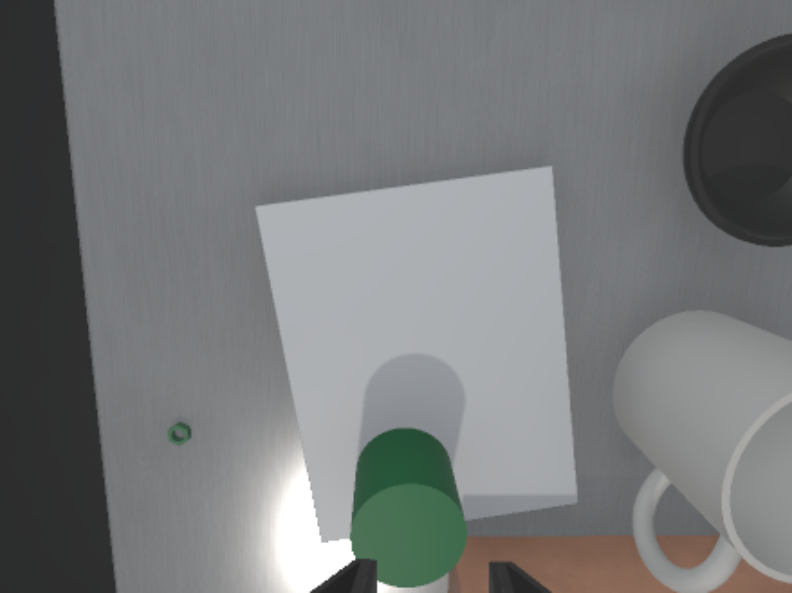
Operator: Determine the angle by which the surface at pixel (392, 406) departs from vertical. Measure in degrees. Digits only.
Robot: 90
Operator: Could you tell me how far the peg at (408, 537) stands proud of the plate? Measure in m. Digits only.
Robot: 0.06
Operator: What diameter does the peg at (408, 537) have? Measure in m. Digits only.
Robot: 0.05
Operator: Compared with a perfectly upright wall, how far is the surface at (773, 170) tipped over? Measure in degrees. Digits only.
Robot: 90
